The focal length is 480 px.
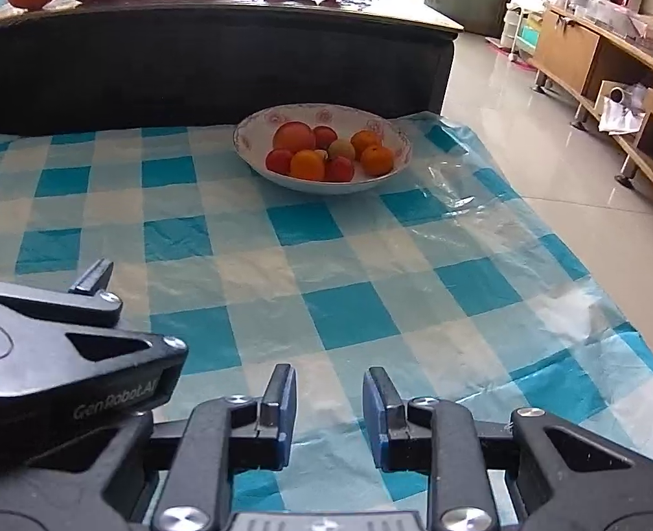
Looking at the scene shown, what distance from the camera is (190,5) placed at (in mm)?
470

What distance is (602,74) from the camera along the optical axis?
1406 millimetres

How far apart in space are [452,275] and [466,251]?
36 mm

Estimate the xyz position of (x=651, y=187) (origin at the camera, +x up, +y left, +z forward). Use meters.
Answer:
(0.243, -1.021, 1.256)

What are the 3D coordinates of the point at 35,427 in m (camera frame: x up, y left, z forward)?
(-0.030, 0.054, 0.075)

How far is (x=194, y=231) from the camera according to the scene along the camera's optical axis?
399 millimetres

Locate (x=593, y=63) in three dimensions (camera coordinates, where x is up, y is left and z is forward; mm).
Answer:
(707, -938, 1400)

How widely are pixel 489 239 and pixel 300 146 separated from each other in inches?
7.93

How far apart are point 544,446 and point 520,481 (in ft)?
0.035

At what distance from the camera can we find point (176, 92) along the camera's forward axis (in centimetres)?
53.0

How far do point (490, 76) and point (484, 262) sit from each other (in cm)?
185.0

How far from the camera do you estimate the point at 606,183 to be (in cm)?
123.9

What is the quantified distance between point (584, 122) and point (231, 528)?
191.4 centimetres

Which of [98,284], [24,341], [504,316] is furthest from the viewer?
[504,316]

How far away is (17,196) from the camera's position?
0.404 m

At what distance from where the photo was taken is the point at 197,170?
476 millimetres

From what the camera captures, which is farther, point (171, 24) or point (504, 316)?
point (171, 24)

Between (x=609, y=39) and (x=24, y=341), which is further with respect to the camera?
(x=609, y=39)

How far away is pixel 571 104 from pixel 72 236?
79.54 inches

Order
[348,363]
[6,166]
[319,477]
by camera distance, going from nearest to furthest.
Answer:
[319,477]
[348,363]
[6,166]

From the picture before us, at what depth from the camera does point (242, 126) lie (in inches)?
19.17

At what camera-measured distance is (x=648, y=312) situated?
0.814 m

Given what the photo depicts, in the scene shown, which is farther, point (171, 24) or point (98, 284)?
point (171, 24)
